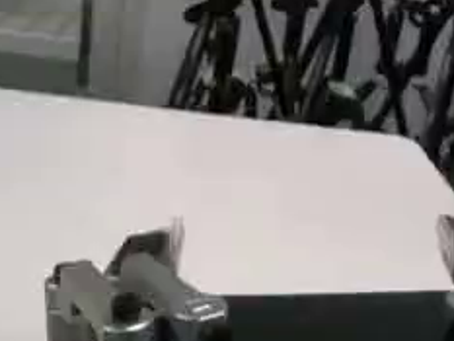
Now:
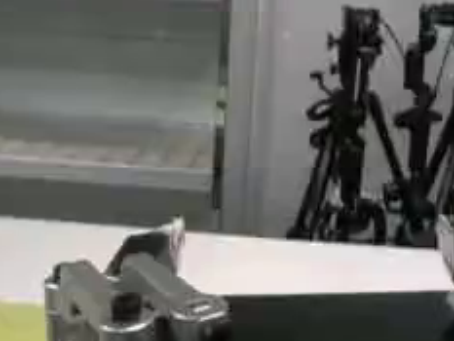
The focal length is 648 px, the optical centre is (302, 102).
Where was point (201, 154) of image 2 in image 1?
[68, 22]
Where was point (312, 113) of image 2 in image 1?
out of view
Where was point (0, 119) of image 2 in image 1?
out of view
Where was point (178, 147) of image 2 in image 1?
[42, 13]
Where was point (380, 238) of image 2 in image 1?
[250, 118]
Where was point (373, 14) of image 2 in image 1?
out of view
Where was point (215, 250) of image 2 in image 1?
[74, 115]
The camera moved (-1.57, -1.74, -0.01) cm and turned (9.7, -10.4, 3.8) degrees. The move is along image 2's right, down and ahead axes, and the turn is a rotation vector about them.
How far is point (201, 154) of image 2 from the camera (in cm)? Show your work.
Same point in image 1: (68, 22)
Lens distortion: small
Without the rotation = (68, 22) rotated by (-9.7, 10.4, -3.8) degrees = (194, 145)
Parallax in y = 145 - 154 = -9 px, too small to triangulate
Depth by eye ≈ 134.6 cm
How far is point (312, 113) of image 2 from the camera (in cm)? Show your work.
Same point in image 1: out of view, so can't triangulate
Depth by eye ≈ 151.7 cm
